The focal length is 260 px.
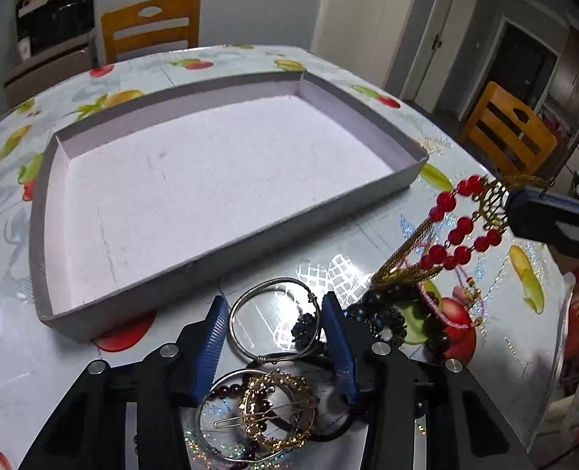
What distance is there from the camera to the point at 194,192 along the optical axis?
0.17m

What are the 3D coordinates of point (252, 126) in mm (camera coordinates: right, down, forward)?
(-35, -106, 231)

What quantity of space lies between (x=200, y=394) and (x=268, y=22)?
1616 mm

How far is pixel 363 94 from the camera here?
1.189 ft

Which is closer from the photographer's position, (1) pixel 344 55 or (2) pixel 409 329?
(2) pixel 409 329

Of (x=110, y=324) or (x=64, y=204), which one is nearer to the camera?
(x=110, y=324)

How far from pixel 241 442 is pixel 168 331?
6.7cm

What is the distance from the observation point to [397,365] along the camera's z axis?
67 mm

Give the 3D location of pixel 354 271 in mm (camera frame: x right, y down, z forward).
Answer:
(41, 23, 157)

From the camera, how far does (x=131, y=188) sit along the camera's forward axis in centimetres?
16.2

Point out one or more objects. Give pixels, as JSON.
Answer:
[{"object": "tray", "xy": [40, 230]}]

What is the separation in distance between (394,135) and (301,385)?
223 mm

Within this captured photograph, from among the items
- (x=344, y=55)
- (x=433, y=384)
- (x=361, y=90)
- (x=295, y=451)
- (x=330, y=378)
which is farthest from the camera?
(x=344, y=55)

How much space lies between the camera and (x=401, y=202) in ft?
0.68

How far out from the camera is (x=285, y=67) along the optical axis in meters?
0.39

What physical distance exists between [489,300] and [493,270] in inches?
1.49

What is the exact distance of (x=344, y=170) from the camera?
0.703 feet

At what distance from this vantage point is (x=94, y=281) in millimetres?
116
